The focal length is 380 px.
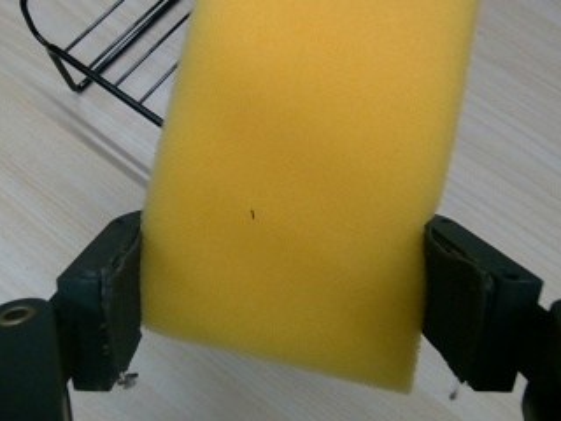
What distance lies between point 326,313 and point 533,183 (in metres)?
0.232

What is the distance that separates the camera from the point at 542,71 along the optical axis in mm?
294

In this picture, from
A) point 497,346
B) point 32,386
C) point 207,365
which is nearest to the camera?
point 32,386

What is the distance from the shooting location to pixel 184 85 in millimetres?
88

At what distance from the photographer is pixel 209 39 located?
3.42 inches

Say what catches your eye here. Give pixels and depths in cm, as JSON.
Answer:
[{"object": "yellow sponge", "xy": [304, 176], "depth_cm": 8.9}]

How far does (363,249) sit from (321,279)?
12 millimetres

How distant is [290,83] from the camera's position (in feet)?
0.288

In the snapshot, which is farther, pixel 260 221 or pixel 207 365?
pixel 207 365

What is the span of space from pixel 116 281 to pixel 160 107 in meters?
0.184

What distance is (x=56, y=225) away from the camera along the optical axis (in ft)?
0.654

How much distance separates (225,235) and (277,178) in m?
0.018

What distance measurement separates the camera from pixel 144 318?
0.090 m

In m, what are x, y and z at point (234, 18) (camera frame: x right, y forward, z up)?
(-0.011, 0.087, 0.044)

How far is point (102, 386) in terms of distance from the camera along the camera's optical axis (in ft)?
0.225

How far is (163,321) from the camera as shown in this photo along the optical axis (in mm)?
89

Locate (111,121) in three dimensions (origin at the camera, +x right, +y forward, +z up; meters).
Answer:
(-0.103, 0.223, 0.054)
